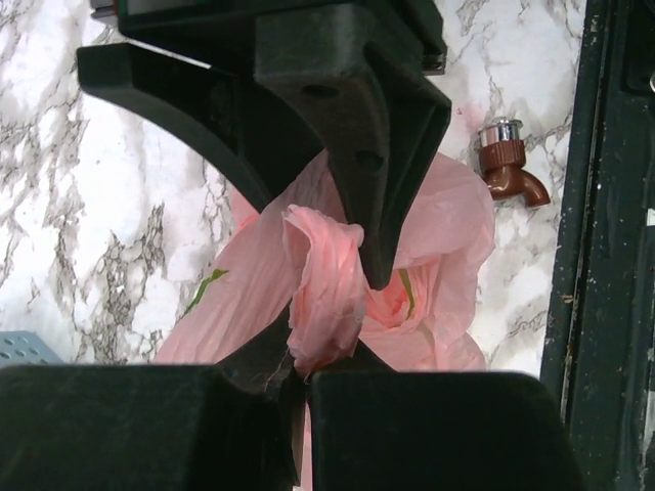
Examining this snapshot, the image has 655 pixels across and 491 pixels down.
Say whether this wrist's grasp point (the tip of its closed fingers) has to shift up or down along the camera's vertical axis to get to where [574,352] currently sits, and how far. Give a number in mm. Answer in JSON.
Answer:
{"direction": "down", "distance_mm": 74}

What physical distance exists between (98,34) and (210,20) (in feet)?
1.445

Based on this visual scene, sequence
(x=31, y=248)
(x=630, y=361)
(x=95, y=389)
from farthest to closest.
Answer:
(x=31, y=248), (x=630, y=361), (x=95, y=389)

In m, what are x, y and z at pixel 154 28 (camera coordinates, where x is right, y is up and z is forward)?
(-0.038, 0.049, 0.087)

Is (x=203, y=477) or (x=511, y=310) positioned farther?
(x=511, y=310)

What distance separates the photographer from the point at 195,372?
0.035 m

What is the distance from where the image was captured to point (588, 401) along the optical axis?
0.353m

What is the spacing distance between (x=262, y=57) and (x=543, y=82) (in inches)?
15.88

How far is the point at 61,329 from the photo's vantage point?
382mm

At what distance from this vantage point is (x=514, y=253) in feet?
1.213

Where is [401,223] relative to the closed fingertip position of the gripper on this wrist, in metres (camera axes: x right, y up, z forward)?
(0.036, 0.030, 0.019)

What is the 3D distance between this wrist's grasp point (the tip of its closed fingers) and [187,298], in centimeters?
26.5

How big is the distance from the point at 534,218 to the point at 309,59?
1.177 ft

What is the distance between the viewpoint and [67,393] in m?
0.032

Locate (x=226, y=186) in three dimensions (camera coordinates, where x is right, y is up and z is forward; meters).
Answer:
(-0.101, 0.062, 0.390)

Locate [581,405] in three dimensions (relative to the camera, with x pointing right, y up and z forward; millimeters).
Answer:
(224, -139, 354)

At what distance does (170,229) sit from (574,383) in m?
0.402

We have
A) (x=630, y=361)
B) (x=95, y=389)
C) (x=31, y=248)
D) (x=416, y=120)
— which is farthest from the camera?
(x=31, y=248)

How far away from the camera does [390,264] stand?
16.8 centimetres

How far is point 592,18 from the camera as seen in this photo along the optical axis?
394 mm

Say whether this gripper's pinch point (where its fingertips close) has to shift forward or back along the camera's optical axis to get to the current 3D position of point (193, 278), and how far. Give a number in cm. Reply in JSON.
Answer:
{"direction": "forward", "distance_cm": 23.2}

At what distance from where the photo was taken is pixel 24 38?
420mm

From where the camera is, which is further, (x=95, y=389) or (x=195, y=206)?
(x=195, y=206)

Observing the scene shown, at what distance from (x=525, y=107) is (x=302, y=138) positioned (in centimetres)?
32.1

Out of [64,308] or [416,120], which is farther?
[64,308]

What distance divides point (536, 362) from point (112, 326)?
0.396 metres

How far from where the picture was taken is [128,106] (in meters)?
0.105
